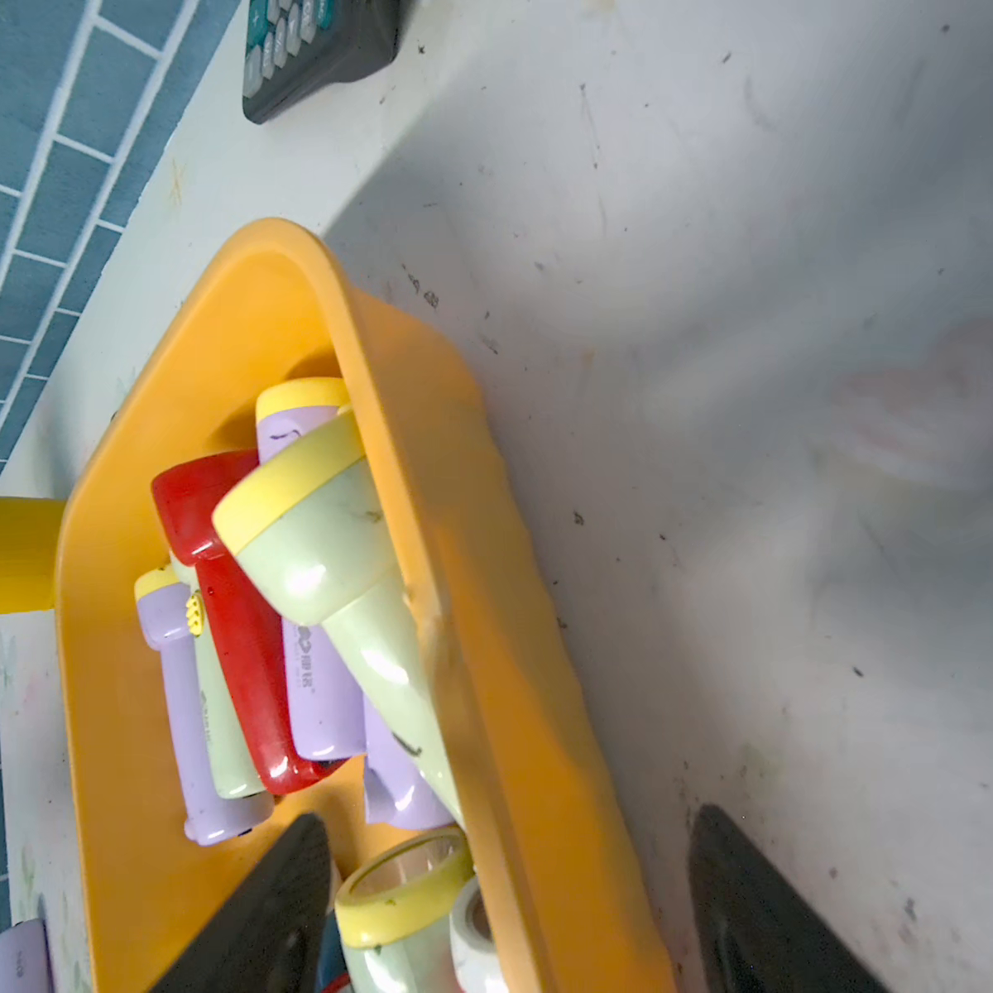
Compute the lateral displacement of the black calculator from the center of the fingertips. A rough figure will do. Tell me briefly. Close to 77 millimeters left.
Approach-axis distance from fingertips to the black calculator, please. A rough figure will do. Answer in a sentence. That'd be 224 millimeters.
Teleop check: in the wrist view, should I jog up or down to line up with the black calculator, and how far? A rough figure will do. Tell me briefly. A correction of 147 millimeters up.
